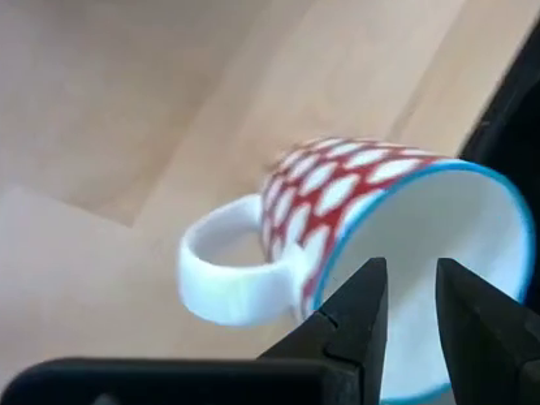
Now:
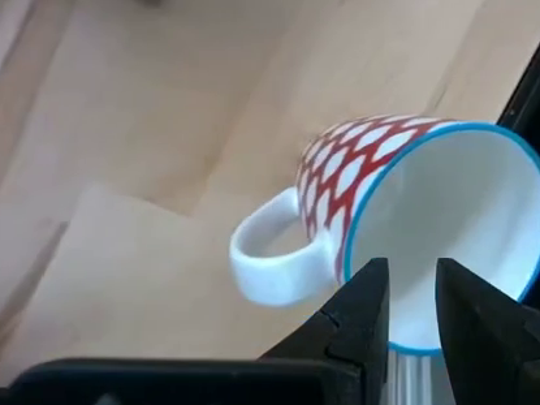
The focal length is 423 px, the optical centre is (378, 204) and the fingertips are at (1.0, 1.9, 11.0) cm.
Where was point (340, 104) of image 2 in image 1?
[307, 112]
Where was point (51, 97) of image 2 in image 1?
out of view
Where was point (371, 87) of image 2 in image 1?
[340, 95]
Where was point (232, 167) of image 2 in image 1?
[181, 173]
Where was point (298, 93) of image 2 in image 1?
[260, 97]
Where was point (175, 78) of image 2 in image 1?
[115, 75]
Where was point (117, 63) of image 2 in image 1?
[45, 54]
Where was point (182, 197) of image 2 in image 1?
[122, 204]
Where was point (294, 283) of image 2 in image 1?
[251, 302]
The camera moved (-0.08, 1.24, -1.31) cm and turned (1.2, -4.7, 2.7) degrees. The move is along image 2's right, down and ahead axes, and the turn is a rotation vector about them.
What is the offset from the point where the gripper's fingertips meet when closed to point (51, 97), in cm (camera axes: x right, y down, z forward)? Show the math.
Same point in image 1: out of view, so can't triangulate
Depth by eye ≈ 17.1 cm
Right of the camera ≈ -13.4 cm
Down from the camera ≈ -4.4 cm
Offset = (right, down, depth) - fingertips = (-13.4, -4.4, 17.1) - (1.0, 1.9, 11.0) = (-14.4, -6.3, 6.1) cm
Between the fingers? no
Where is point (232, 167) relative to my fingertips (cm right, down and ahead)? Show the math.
Same point in image 1: (181, 173)
Lens distortion: small
With the camera's turn undone = (181, 173) rotated by (-1.2, 4.7, -2.7) degrees = (221, 191)
Shift in y = 191 - 167 = 24 px
Pixels from centre = 191 - 204 = -13 px
Depth = (focal length × move down - pixels from centre × move ahead) / shift = (423 × 1.24 - (-13) × (-1.31)) / 24 = (524.52 - 17.03) / 24 = 507.49 / 24 = 21.1 cm
Right of the camera = (x - centre x) × depth / focal length = (232 - 378) × 21.1 / 423 = -7.3 cm
Down from the camera = (y - centre y) × depth / focal length = (167 - 204) × 21.1 / 423 = -1.8 cm
Offset = (right, down, depth) - fingertips = (-7.3, -1.8, 21.1) - (1.0, 1.9, 11.0) = (-8.3, -3.7, 10.1) cm
Between the fingers? no
